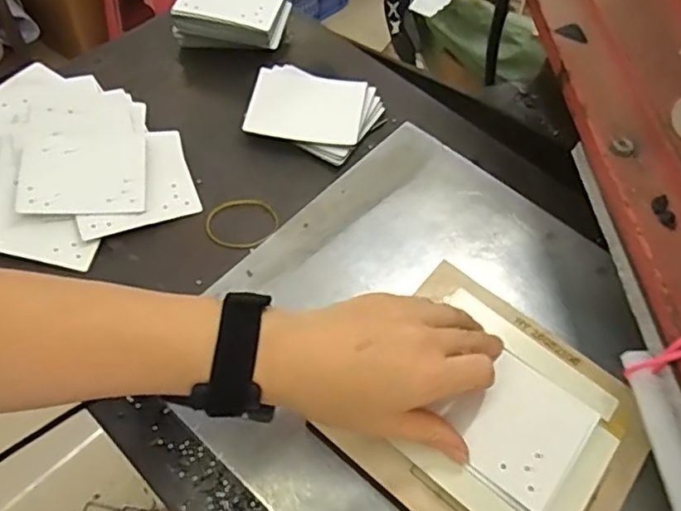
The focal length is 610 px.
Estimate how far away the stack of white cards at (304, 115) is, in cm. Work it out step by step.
Edge pixels: (255, 82), (379, 124)
Physical size ≈ 12.8 cm
Size in pixels = √((379 - 255)² + (124 - 82)²) = 131 px
Depth = focal length × physical size / size in pixels = 610 × 12.8 / 131 = 59.6 cm
